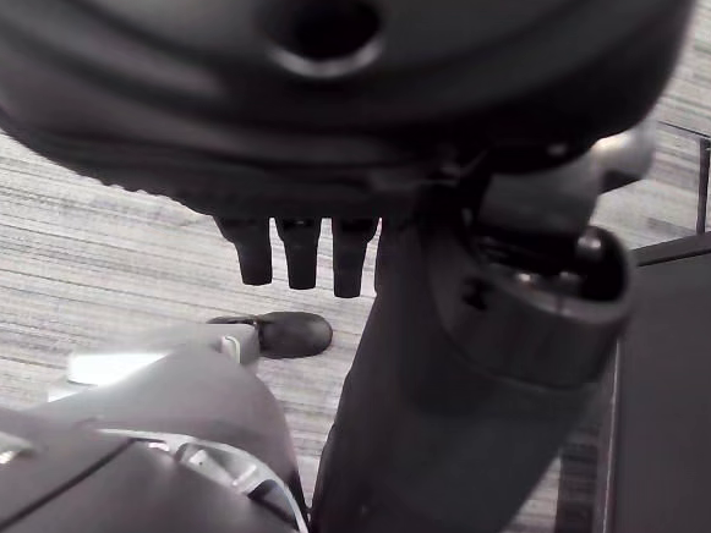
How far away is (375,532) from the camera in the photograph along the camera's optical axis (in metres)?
0.094

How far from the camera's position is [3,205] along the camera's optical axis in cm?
53.9

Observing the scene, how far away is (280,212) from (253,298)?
1.782 ft

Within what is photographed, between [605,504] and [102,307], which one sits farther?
[102,307]

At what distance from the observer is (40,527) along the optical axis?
0.215 ft

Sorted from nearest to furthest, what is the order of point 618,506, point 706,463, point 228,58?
point 228,58 → point 706,463 → point 618,506

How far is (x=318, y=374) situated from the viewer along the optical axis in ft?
2.001

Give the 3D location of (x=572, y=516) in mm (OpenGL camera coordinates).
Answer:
(369, -427, -622)

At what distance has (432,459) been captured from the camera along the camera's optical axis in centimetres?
7.2

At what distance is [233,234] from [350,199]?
79 mm

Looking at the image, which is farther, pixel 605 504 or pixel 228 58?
pixel 605 504

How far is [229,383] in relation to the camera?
12.8 centimetres

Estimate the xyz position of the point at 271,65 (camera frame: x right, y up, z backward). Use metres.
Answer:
(-0.010, 0.024, -0.045)

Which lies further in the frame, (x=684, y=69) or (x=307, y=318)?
(x=684, y=69)

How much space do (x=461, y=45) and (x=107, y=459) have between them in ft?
0.375

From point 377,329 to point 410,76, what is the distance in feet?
0.157

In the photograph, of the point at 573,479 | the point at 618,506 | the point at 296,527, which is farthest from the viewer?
the point at 573,479

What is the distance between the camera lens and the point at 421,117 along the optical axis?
0.047 meters

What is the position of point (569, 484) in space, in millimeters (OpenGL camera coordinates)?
(367, -375, -628)

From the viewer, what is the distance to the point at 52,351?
1.710 feet

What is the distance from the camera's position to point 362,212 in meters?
0.063

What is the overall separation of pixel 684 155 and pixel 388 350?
1028 millimetres

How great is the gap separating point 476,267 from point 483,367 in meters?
0.016
